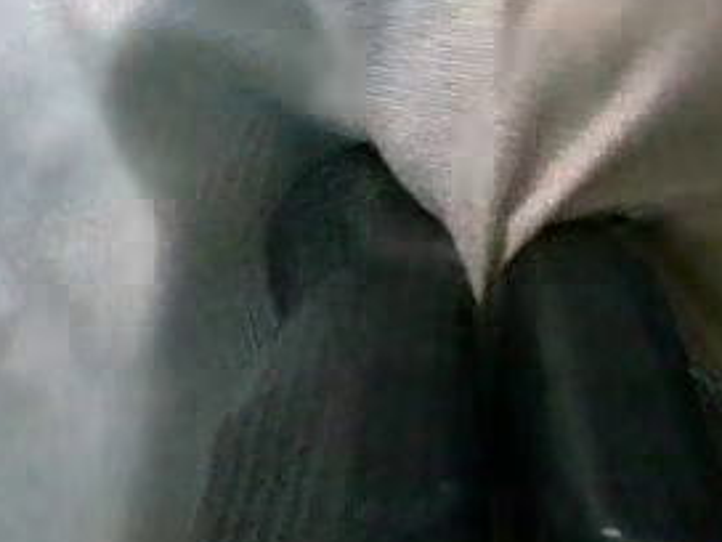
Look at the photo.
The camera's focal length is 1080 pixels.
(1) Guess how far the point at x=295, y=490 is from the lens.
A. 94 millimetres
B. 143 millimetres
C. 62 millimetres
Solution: C
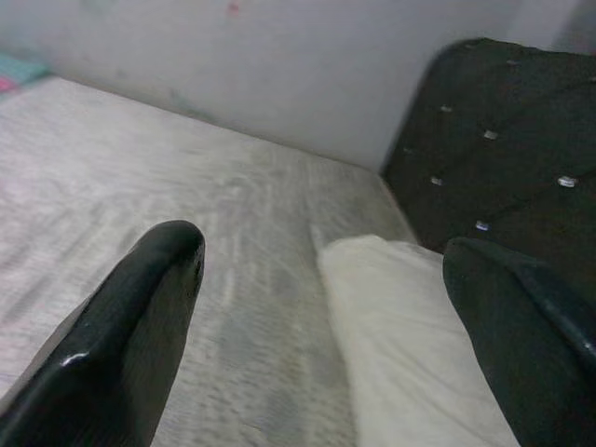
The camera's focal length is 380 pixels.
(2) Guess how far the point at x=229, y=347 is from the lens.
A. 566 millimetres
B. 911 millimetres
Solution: A
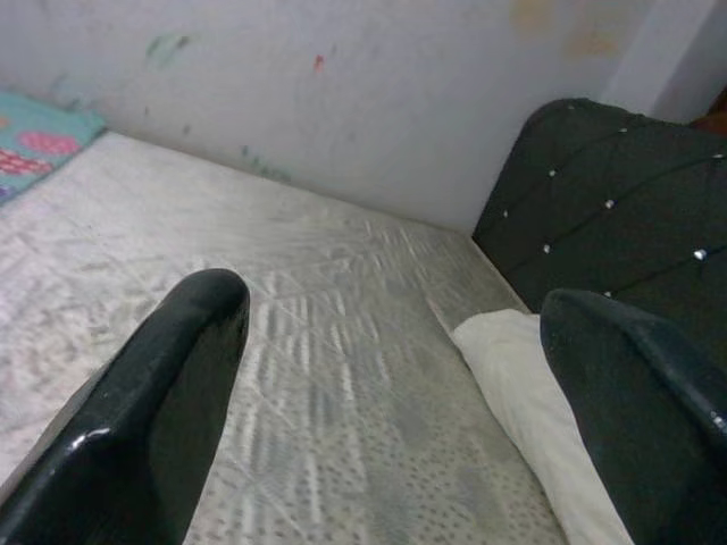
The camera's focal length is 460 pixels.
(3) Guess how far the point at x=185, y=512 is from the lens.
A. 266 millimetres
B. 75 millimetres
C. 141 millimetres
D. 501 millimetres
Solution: B
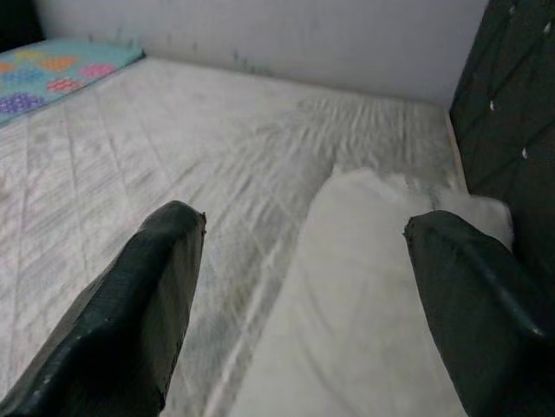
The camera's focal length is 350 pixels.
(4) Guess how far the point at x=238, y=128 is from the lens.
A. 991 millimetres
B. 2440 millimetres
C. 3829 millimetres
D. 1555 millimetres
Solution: A
